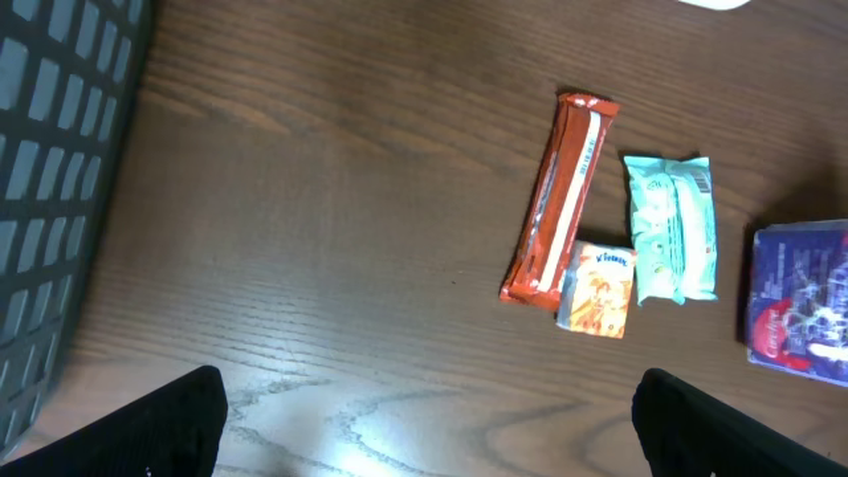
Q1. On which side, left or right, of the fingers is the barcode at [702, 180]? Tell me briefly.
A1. Confirmed: right.

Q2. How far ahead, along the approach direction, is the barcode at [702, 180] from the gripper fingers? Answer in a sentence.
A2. The barcode at [702, 180] is 252 mm ahead.

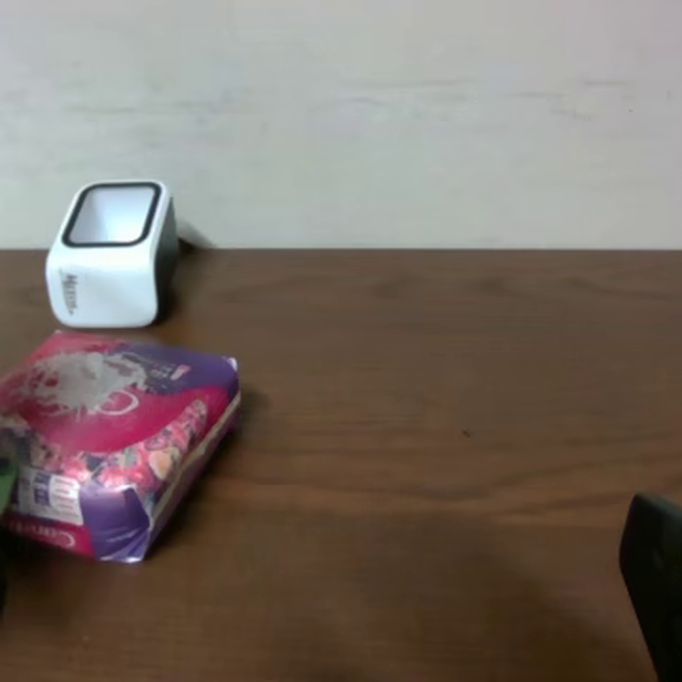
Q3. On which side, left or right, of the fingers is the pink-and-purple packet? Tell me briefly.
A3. Confirmed: left.

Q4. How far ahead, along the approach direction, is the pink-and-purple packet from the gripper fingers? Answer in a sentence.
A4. The pink-and-purple packet is 186 mm ahead.

